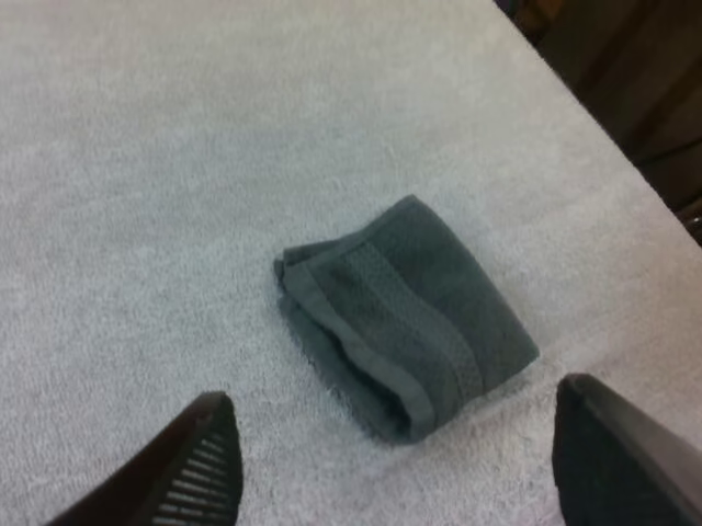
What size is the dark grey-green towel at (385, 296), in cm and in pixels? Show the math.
Actual size ≈ 12.9 cm
Endpoints: (343, 237), (462, 406)
Apparent size = sqrt((462 - 343)^2 + (406 - 237)^2) = 207 px
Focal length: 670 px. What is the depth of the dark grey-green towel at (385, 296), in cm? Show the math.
Depth = focal length * actual size / apparent size = 670 * 12.9 / 207 = 41.8 cm
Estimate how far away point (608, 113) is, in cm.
151.7
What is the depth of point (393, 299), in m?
0.415
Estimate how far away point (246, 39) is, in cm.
49.5
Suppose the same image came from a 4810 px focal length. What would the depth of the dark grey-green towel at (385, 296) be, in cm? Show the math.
Depth = focal length * actual size / apparent size = 4810 * 12.9 / 207 = 299.8 cm
